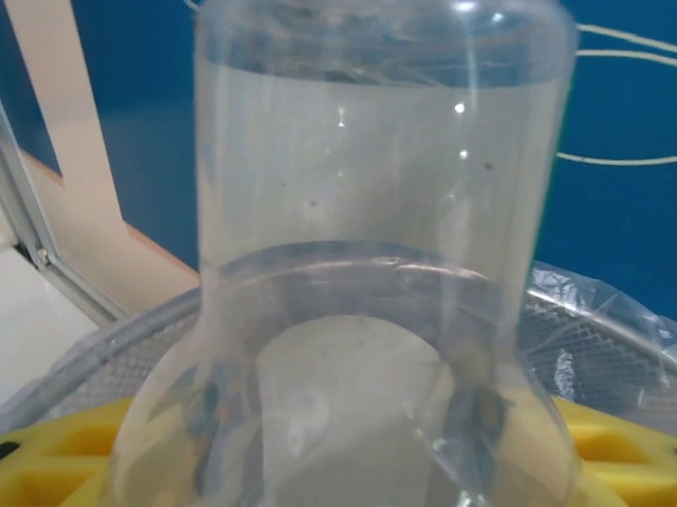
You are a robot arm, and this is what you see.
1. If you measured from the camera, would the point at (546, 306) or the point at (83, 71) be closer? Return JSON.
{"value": "point at (546, 306)"}
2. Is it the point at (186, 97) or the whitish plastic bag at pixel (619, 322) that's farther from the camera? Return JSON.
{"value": "point at (186, 97)"}
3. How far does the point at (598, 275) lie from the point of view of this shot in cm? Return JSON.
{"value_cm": 16.6}
